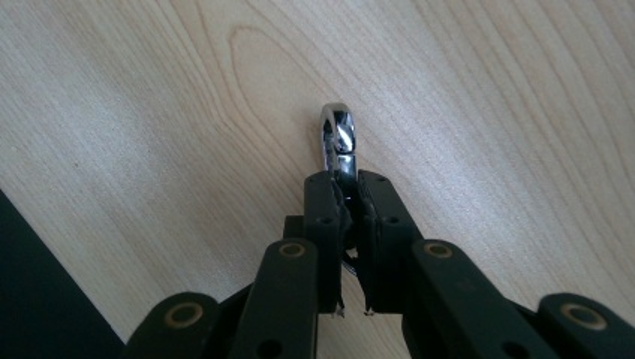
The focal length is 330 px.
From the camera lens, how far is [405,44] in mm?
115

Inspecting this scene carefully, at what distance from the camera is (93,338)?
0.119 meters

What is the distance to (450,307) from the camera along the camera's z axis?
53 mm

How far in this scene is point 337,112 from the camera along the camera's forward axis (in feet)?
0.272

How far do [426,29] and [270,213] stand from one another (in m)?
0.086

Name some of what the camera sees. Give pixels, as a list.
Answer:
- shiny metal ring [336, 135]

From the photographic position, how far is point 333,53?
115mm

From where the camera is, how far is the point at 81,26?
0.110 m

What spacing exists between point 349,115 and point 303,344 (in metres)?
0.054

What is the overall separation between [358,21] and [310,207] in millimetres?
74

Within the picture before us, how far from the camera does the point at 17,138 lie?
11.2 cm

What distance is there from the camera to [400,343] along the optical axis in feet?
0.409

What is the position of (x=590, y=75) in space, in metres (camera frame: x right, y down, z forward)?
(0.101, -0.038, 0.119)

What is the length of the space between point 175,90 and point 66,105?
3.8 centimetres

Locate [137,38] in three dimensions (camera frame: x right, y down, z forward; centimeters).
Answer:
(-6.2, -4.9, 11.1)
